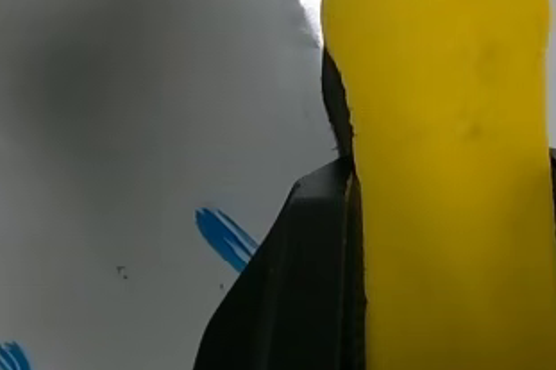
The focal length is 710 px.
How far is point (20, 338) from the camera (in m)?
0.123
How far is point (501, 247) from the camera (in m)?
0.085
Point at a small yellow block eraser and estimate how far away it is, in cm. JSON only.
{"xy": [440, 54], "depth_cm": 9.4}
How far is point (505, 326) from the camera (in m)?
0.082
